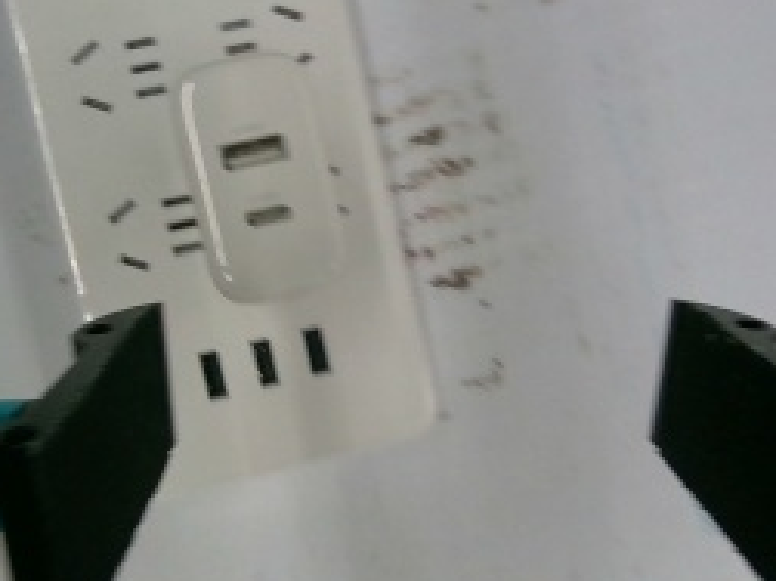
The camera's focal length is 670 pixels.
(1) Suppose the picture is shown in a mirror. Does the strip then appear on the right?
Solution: Yes.
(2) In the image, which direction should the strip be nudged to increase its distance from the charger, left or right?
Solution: Left.
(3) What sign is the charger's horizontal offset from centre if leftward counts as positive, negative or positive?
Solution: Positive.
